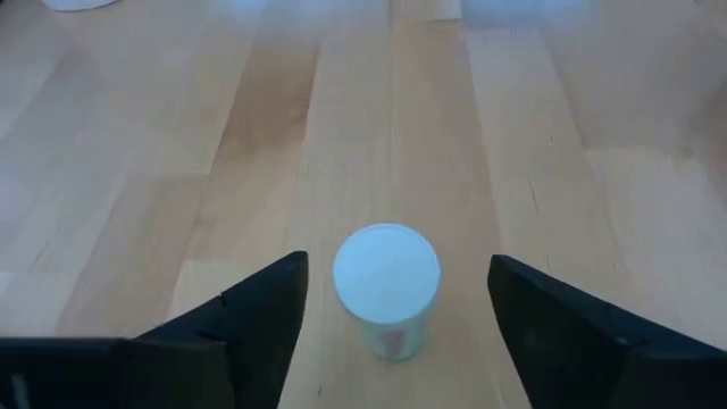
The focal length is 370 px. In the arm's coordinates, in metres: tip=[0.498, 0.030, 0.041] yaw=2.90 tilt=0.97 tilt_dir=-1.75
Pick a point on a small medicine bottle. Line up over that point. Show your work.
Small medicine bottle: pixel (387, 276)
Going straight down, the gripper lands at: (400, 272)
Offset right in the picture: about -0.003 m
Offset up in the picture: about -0.009 m
Picture right, in the arm's axes = (cos(yaw), sin(yaw)) = (cos(2.90), sin(2.90)) = (-0.971, 0.239)
Picture up, in the arm's axes = (-sin(yaw), cos(yaw)) = (-0.239, -0.971)
Move = offset right * picture right + offset up * picture up = -0.003 * (-0.971, 0.239) + (-0.009) * (-0.239, -0.971) = (0.005, 0.008) m
Target = tip + move = (0.498, 0.030) + (0.005, 0.008) = (0.503, 0.038) m
Distance to move = sqrt(0.005^2 + 0.008^2) = 0.009 m
Already lined up (within 0.02 m)? 0.009 < 0.02, so yes
